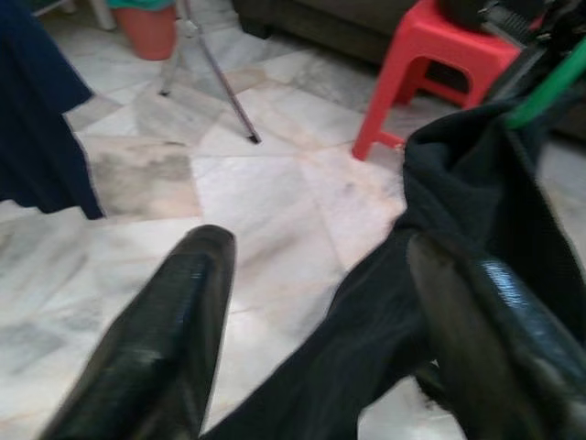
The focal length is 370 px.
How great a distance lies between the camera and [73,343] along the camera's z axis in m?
0.830

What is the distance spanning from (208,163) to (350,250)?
0.502 meters

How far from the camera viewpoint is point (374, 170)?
1164mm

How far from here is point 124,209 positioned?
101.7 centimetres

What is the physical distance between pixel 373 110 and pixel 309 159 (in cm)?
23.9

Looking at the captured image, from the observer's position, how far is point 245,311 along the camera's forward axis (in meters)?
0.884

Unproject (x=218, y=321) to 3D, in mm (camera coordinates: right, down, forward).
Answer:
(-17, 22, 78)

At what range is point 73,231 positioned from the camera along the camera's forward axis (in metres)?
0.973

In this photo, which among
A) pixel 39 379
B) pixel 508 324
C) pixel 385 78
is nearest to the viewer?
pixel 508 324

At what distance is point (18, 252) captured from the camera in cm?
93.7

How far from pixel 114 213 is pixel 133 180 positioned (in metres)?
0.119

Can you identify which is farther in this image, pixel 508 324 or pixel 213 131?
pixel 213 131

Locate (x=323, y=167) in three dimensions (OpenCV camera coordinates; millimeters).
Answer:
(81, -163, 1150)

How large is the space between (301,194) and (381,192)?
0.245 metres

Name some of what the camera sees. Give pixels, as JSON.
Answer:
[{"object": "cloth", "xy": [476, 183]}]

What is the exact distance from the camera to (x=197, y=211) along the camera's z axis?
3.365 ft

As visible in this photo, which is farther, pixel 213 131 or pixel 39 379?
pixel 213 131

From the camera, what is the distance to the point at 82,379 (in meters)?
0.059
